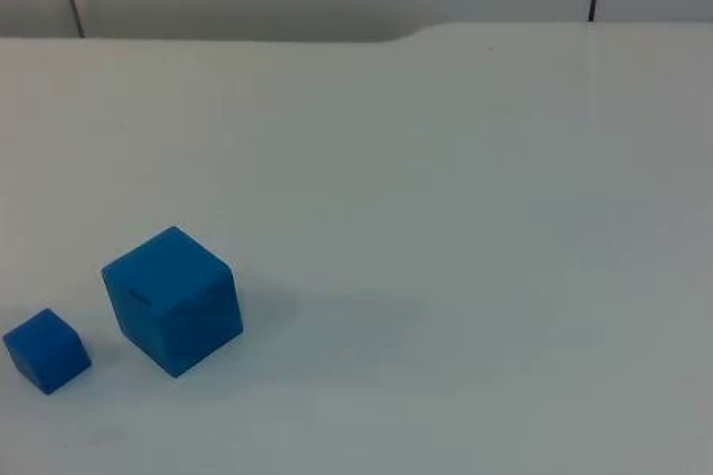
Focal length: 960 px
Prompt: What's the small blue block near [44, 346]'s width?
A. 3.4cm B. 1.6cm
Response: A.

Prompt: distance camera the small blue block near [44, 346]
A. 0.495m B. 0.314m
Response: A.

